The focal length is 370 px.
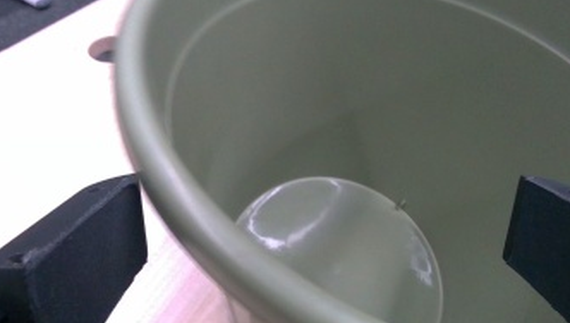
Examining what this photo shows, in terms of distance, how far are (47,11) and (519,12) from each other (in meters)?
1.84

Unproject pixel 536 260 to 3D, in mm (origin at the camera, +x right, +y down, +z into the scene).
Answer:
(55, 21, 79)

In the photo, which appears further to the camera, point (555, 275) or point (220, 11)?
point (220, 11)

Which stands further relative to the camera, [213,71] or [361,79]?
[361,79]

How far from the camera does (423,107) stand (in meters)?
0.23

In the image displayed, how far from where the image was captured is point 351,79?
0.756 feet

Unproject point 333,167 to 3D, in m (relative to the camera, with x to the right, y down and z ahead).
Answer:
(0.033, 0.004, 0.251)

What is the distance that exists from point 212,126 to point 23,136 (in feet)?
0.80

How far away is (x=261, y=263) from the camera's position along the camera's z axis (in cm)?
7.2

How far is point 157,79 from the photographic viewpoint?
11.4 cm

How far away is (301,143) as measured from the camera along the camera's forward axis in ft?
0.79

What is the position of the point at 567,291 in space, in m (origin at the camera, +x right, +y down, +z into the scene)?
(0.056, 0.026, 0.073)

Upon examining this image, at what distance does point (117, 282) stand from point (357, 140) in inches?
7.59

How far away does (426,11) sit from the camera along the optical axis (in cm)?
20.9

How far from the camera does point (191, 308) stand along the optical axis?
253 mm

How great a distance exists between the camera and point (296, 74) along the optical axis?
0.22 meters

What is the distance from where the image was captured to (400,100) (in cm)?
23.1

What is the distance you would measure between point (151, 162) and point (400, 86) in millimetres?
187

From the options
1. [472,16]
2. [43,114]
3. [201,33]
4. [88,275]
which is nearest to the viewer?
[88,275]

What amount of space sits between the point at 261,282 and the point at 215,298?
0.672ft

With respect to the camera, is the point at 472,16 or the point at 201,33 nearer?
the point at 201,33

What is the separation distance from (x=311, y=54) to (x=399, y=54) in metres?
0.05

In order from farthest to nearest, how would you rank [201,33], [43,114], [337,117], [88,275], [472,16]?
[43,114]
[337,117]
[472,16]
[201,33]
[88,275]
